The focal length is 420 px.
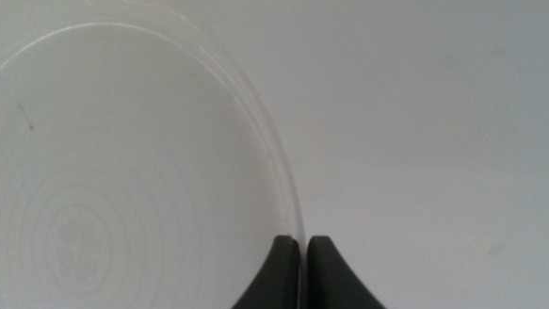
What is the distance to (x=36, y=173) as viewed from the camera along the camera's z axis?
0.160m

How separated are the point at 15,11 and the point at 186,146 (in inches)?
3.40

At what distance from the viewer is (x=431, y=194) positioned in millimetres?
269

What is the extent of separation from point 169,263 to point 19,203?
6.3 cm

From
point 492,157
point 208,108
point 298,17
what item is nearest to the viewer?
point 208,108

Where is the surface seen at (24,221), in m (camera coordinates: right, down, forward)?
(-0.095, 0.025, 0.162)

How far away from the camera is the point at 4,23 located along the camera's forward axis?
163mm

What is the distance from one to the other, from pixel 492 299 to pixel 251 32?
0.252m

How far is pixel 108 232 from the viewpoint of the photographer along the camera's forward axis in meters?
0.156

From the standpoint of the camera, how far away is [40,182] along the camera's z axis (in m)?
0.160

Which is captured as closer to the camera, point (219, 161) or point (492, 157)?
point (219, 161)

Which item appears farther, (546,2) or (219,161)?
(546,2)

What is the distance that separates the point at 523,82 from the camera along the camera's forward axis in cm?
26.5

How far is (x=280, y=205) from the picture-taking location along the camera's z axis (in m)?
0.302

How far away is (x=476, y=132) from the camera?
0.880 feet

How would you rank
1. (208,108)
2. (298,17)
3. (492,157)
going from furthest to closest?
(298,17), (492,157), (208,108)

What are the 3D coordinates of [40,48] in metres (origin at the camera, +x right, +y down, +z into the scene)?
(-0.087, -0.039, 0.158)

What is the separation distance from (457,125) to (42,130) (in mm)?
233

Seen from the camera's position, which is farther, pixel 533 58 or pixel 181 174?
pixel 533 58

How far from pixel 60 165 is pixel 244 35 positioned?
221 mm

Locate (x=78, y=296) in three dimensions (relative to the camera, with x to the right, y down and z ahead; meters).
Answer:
(-0.072, 0.052, 0.158)

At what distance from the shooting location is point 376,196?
11.05 inches

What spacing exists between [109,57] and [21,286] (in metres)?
0.093
